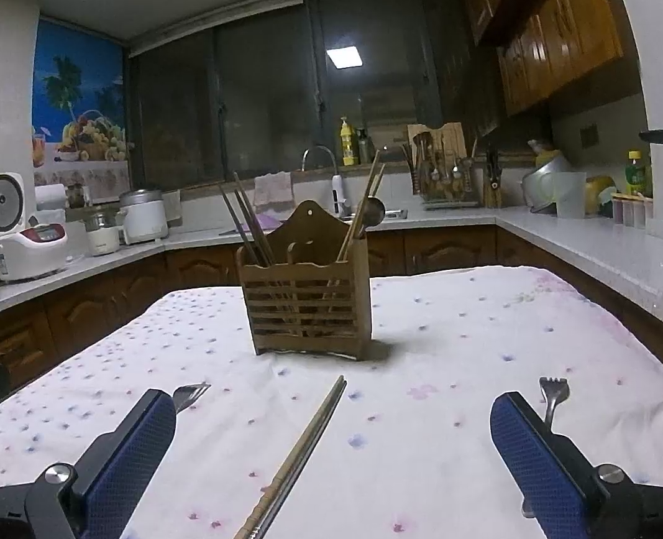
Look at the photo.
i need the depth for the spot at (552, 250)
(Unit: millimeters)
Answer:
Close to 756 millimeters.
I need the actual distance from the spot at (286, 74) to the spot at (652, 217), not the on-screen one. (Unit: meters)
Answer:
The distance is about 2.062 meters.
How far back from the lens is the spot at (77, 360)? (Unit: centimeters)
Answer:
The camera is 48.1 centimeters from the spot at (77, 360).
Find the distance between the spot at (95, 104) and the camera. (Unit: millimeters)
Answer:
Its depth is about 1958 millimeters.
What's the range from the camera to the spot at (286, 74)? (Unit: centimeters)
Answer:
Somewhere near 211.6 centimeters.
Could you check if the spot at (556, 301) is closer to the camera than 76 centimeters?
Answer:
Yes.
